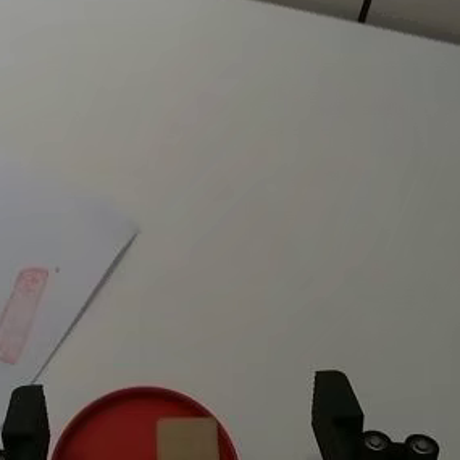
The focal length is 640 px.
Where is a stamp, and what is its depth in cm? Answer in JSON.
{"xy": [20, 313], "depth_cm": 25.9}
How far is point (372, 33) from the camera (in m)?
0.37
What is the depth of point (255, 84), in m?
0.34
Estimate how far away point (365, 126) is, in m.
0.33
